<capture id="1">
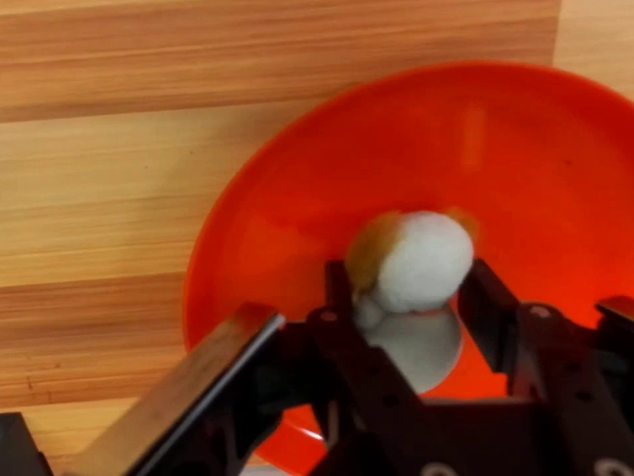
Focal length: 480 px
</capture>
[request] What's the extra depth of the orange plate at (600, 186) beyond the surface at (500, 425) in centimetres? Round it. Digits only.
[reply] 9
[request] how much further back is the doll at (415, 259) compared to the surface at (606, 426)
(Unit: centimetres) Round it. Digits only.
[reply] 7
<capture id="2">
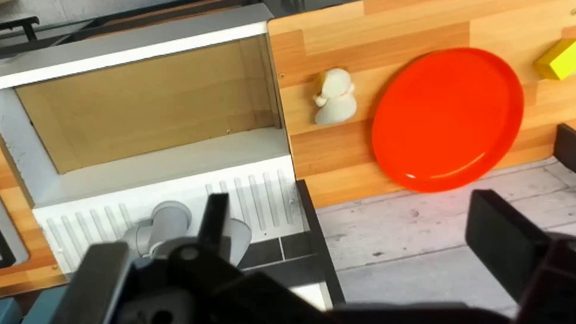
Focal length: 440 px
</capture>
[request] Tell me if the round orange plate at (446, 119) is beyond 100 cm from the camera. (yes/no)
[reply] no
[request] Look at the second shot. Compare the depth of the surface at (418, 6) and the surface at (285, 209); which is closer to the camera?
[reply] surface at (418, 6)
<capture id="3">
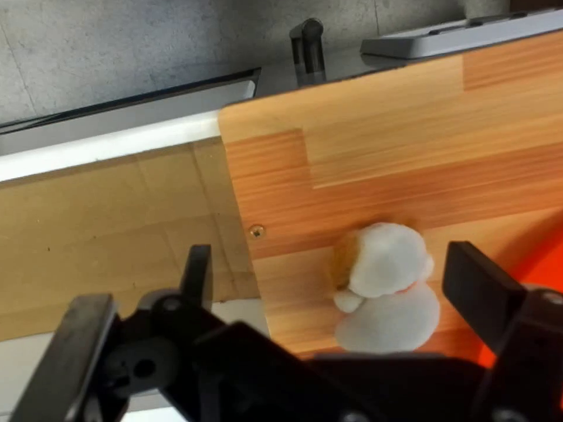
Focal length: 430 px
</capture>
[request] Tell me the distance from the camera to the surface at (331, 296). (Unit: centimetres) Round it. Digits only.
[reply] 23
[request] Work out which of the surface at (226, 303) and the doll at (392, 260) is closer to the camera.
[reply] doll at (392, 260)
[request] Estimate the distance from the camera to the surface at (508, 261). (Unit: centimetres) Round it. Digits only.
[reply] 22
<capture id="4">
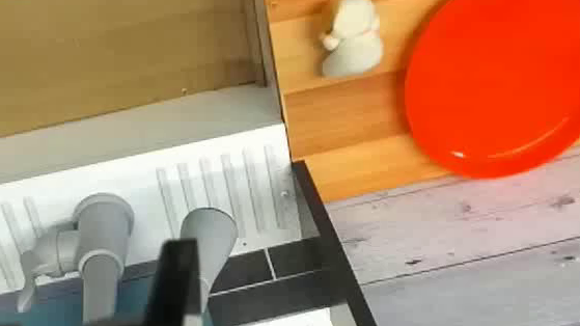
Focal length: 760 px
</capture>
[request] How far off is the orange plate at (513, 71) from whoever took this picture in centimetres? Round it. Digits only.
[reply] 65
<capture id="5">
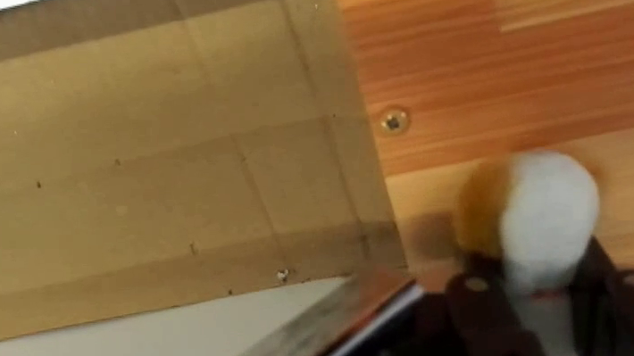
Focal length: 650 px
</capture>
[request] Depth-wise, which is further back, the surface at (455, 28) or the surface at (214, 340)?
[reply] surface at (214, 340)
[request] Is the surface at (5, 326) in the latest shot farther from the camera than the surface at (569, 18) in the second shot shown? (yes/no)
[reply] no
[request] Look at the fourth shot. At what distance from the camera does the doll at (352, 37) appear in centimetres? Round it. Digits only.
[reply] 60
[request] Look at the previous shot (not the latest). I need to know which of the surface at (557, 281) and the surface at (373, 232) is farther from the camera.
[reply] surface at (373, 232)
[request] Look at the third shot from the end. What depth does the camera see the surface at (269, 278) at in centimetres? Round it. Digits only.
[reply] 23
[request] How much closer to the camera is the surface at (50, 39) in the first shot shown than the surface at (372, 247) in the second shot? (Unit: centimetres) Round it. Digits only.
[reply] 35
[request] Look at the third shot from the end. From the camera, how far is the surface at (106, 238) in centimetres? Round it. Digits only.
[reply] 31
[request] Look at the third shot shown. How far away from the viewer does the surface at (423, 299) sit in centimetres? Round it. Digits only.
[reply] 21
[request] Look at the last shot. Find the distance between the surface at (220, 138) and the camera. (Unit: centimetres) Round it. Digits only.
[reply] 28
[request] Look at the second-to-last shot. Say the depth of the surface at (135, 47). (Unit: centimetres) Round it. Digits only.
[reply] 67
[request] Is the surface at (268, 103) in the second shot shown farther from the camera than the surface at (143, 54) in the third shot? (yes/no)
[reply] no
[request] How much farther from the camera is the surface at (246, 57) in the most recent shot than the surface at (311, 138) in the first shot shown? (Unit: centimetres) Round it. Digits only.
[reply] 9
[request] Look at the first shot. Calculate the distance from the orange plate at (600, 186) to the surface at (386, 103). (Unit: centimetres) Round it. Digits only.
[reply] 9
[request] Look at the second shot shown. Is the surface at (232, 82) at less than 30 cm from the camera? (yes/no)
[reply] no
